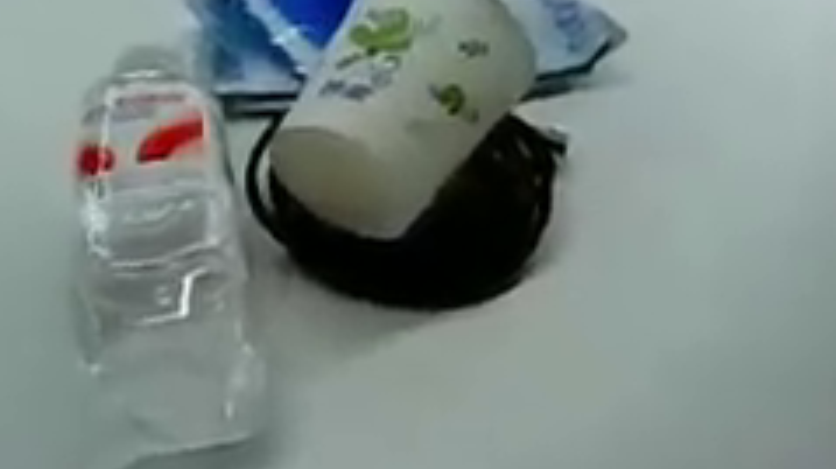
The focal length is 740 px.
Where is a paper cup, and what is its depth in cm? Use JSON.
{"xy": [428, 64], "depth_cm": 23.0}
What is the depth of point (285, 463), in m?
0.203
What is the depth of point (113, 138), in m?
0.224
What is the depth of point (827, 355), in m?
0.227
